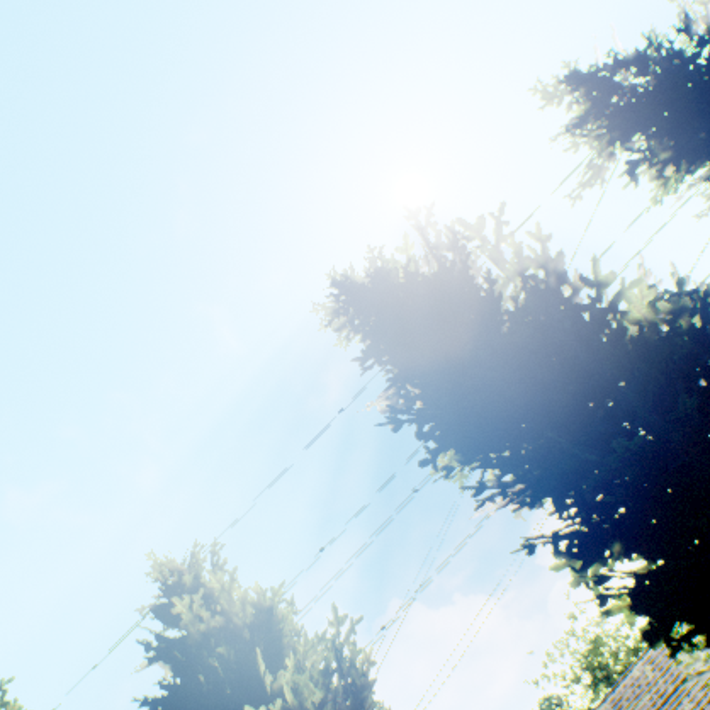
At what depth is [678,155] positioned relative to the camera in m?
9.44

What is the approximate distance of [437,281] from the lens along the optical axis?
8.06m

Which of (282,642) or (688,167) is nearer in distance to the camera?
(282,642)

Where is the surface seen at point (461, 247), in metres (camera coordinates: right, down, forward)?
(1.65, -1.67, 9.20)

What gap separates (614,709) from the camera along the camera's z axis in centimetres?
2428

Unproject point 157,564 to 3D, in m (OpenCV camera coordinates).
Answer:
(-3.17, 3.36, 8.08)

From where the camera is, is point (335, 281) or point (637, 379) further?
point (335, 281)

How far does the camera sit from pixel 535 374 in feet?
22.6

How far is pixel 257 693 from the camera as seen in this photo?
19.5 ft

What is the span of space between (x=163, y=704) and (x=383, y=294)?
6216 mm

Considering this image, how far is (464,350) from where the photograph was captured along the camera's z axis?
695 centimetres

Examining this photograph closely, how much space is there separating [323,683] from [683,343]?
5275 millimetres

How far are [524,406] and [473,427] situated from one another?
0.67m

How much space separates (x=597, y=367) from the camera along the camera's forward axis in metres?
6.67

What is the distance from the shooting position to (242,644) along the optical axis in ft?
20.7

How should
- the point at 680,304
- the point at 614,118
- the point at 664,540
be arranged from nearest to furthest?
the point at 680,304 < the point at 664,540 < the point at 614,118

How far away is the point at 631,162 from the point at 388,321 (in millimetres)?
4439

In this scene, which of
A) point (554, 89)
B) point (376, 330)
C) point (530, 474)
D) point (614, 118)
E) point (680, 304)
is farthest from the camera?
point (554, 89)

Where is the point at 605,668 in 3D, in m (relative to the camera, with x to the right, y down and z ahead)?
(30.04, 38.06, 65.22)

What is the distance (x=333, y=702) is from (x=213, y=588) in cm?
228

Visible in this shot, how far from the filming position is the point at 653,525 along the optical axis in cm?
661

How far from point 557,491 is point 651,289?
2.51m

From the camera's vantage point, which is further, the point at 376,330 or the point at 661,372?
the point at 376,330
